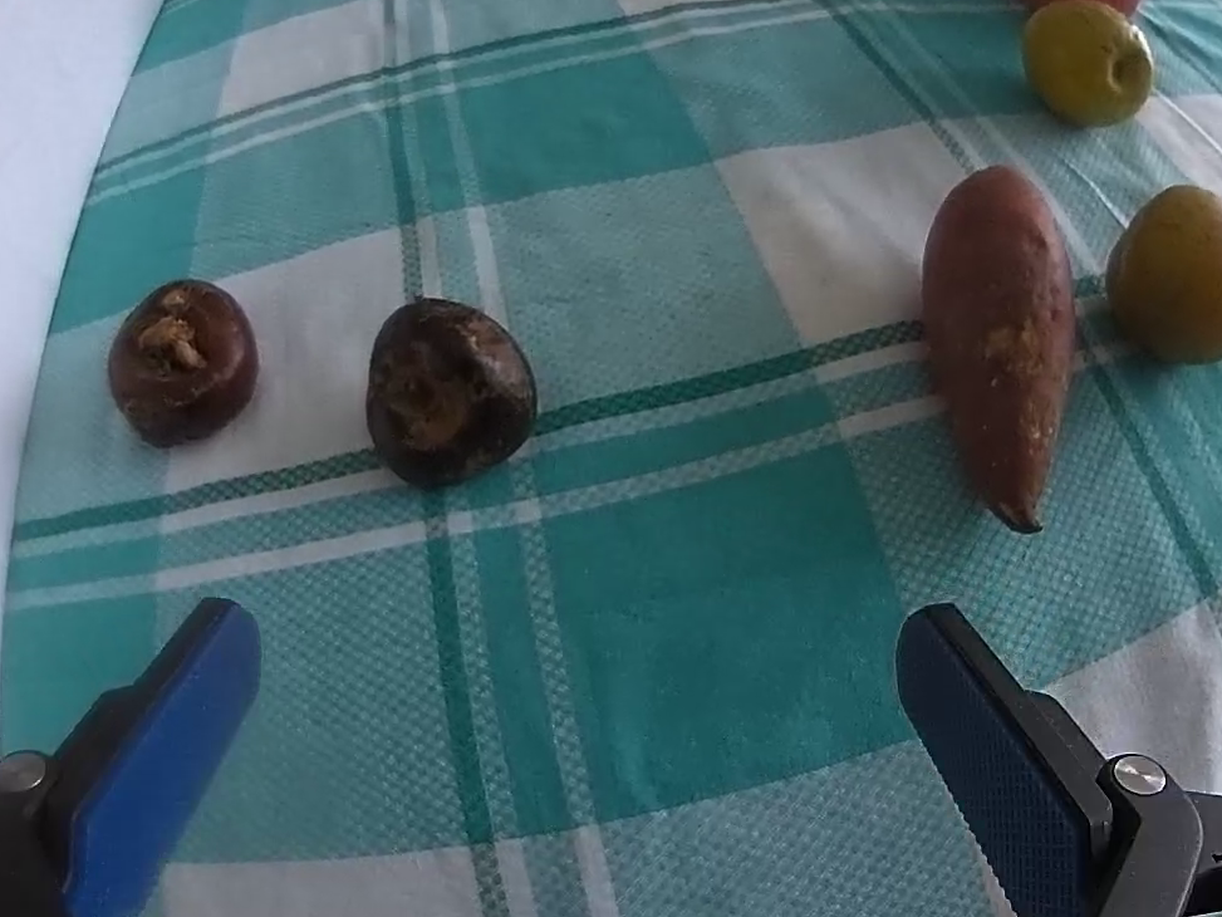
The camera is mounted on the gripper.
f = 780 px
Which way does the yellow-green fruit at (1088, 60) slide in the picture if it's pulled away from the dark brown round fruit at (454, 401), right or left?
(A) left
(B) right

(B)

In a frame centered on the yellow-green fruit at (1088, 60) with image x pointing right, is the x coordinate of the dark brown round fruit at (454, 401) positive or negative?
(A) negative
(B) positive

(A)

